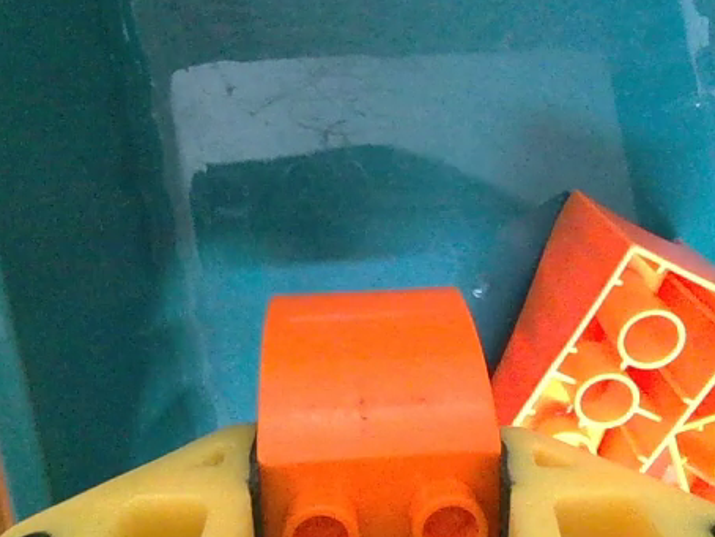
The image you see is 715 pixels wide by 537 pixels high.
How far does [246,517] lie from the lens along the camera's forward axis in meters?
0.068

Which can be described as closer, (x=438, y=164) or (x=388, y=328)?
(x=388, y=328)

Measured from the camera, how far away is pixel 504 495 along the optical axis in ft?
0.241

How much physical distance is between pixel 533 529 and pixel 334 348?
37 millimetres

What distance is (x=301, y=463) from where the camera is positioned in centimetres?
7.6

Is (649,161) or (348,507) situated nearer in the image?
(348,507)

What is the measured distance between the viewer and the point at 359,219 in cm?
14.4

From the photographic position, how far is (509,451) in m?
0.083

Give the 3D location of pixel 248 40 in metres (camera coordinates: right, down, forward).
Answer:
(-0.025, -0.052, 0.137)

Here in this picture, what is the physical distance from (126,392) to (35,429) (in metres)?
0.033

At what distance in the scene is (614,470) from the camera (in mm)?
76

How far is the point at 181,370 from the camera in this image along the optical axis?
13.9 centimetres

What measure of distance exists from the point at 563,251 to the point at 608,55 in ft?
0.165

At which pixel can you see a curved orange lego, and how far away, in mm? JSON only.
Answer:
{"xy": [370, 402], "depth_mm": 82}

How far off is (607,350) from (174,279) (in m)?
0.094

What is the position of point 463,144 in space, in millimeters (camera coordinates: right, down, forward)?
(25, -30, 144)

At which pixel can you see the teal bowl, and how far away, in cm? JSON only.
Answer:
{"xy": [333, 95], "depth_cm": 14.0}

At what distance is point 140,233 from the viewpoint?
12.7 cm

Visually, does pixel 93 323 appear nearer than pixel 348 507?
No
